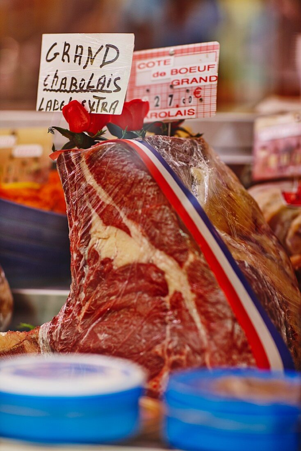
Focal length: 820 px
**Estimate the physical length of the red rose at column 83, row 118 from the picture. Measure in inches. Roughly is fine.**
The real-world length of the red rose at column 83, row 118 comes to approximately 2 in.

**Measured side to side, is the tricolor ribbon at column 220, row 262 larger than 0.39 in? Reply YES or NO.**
YES

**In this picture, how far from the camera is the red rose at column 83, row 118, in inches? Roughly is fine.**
Measured from the camera, the red rose at column 83, row 118 is 34 in away.

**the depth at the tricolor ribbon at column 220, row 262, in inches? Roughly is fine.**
In this image, the depth of the tricolor ribbon at column 220, row 262 is roughly 29 in.

